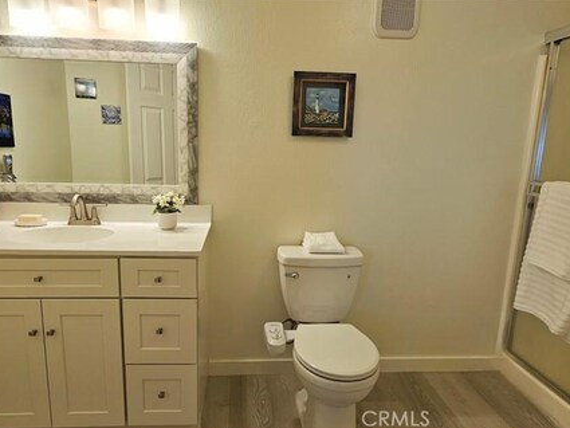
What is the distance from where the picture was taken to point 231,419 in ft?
6.10

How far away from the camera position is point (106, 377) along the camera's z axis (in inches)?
62.5

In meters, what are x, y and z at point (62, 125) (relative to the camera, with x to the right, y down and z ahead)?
(-1.11, -0.44, 1.88)

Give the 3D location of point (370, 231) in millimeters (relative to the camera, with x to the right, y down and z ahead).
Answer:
(466, 95, 2128)

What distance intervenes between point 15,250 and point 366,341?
4.83ft

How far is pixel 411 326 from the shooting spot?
228 cm

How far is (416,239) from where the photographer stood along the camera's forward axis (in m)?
2.17

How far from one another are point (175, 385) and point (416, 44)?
1.96 m

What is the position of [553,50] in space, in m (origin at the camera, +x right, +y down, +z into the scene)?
(1.34, -0.82, 1.99)

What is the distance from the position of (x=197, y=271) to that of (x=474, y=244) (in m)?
1.56

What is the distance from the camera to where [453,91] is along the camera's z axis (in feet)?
6.65

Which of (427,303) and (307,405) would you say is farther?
(427,303)

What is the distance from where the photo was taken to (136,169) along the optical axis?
196 cm

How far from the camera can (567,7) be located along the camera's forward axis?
2.00m

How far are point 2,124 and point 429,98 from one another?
2154 millimetres

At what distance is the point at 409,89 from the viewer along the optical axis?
200cm

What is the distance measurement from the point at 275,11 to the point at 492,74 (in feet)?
3.80

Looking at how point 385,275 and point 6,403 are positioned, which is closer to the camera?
point 6,403

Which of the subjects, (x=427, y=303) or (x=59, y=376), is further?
(x=427, y=303)

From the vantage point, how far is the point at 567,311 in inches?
67.7

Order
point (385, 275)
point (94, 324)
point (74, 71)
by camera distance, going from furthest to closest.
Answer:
point (385, 275)
point (74, 71)
point (94, 324)

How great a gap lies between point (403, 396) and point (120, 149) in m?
1.97

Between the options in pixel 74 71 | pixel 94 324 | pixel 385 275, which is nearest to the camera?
pixel 94 324
